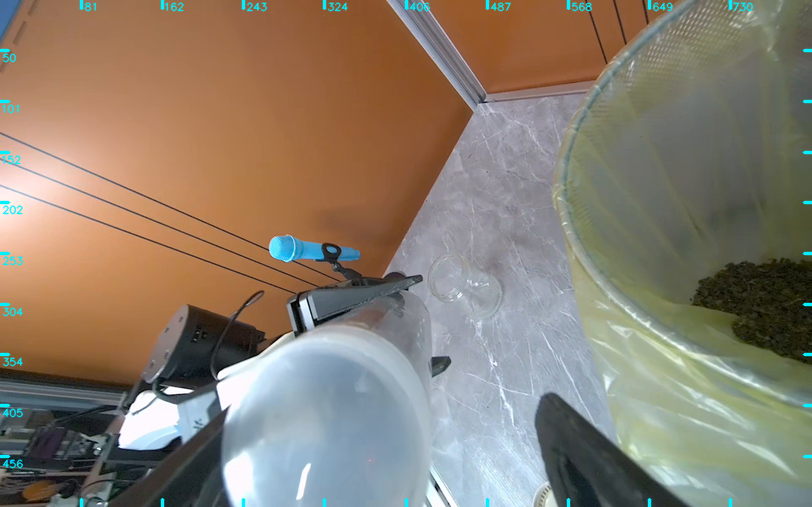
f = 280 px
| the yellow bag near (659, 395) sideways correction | Right: 126 millimetres. |
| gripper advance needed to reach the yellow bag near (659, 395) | 32 millimetres. |
